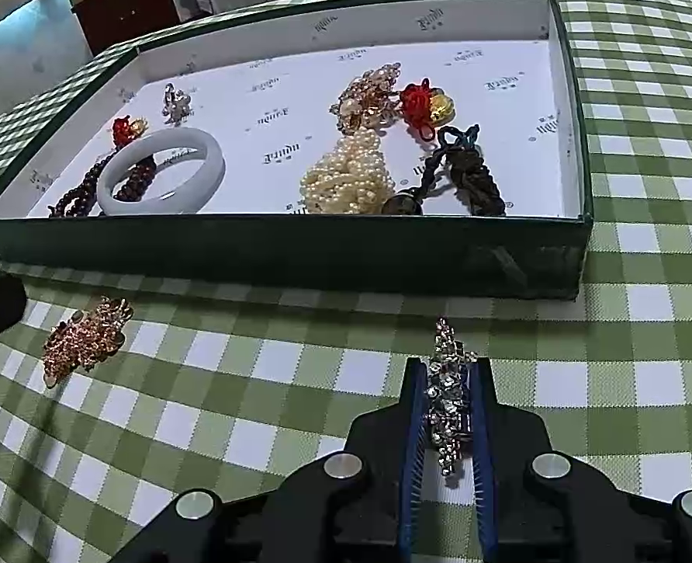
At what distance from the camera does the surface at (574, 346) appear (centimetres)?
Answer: 12.6
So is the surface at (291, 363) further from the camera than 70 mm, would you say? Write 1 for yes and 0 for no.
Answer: 1
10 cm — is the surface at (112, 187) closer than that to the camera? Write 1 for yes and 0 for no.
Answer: 0
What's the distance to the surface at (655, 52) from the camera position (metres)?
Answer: 0.224
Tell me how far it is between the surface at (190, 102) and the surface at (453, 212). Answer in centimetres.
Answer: 22.1
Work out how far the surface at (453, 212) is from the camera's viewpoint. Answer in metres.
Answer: 0.172
